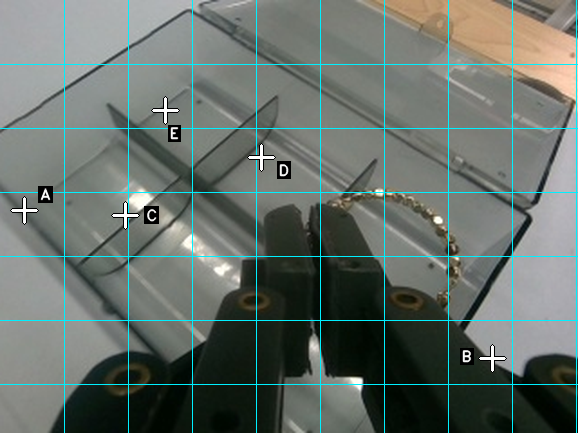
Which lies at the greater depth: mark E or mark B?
Mark E is farther.
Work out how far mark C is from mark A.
roughly 50 millimetres
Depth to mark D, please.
203 millimetres from the camera.
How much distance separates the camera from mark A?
Estimated at 185 millimetres.
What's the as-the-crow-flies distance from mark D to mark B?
I'd say 138 millimetres.
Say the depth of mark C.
Around 187 millimetres.
